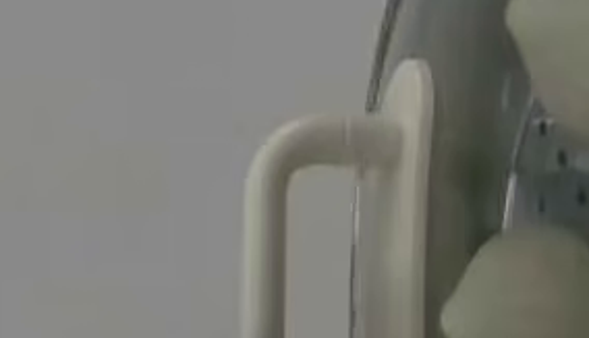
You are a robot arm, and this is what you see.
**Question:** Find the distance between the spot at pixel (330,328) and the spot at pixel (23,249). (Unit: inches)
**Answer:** Approximately 9 inches.

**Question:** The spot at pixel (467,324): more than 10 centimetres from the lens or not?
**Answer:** yes

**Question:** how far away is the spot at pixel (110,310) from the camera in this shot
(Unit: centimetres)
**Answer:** Its depth is about 48 centimetres.

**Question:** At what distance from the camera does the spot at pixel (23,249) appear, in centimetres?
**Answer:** Looks like 48 centimetres.

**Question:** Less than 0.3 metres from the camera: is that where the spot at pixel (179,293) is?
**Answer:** no

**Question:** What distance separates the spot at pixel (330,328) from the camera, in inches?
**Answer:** It's roughly 20 inches from the lens.

